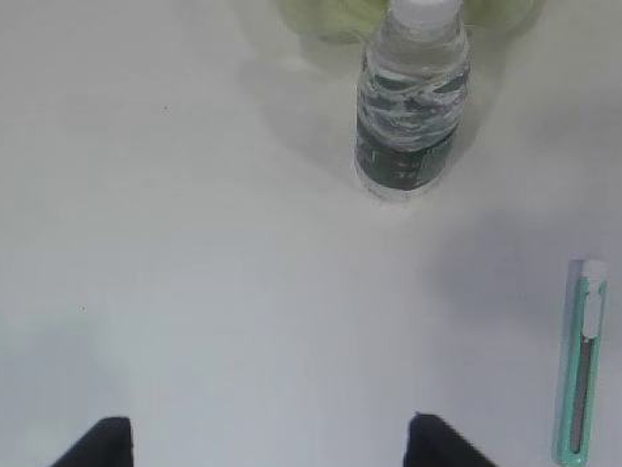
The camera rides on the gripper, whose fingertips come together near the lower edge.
Is the bottle @ (416, 59) within a radius of 6.4 in around the gripper fingertips?
Answer:
no
